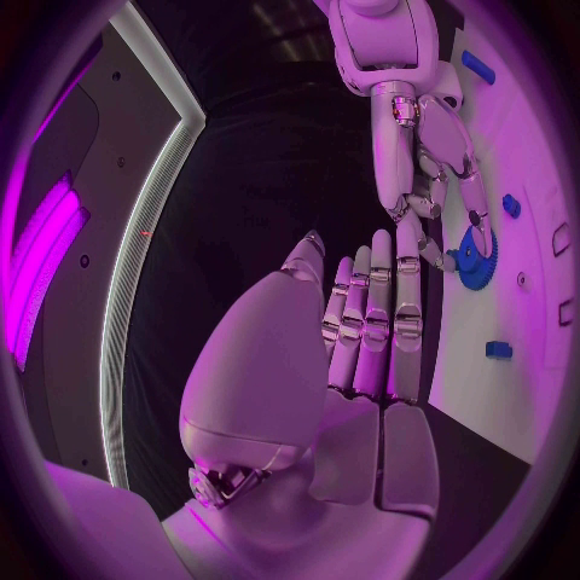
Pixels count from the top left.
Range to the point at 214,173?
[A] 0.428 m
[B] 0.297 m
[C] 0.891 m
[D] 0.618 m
C
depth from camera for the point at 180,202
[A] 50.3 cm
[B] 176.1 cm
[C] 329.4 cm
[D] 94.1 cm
D
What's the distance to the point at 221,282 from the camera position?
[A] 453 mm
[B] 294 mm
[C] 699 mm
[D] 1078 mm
C
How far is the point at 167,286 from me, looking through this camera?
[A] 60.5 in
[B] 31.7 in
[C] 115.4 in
B
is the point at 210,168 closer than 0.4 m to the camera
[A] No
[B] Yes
A
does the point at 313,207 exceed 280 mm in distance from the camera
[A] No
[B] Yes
B
